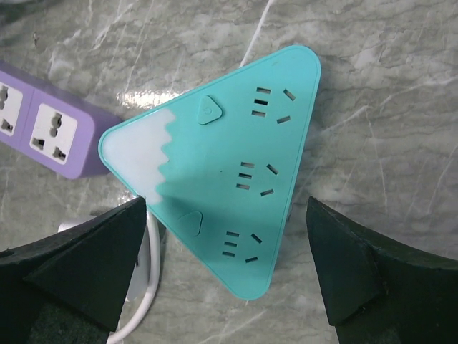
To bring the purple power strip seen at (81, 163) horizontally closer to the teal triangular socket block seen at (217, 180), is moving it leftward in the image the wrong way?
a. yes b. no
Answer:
a
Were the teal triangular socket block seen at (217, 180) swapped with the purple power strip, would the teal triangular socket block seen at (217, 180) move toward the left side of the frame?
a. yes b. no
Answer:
a
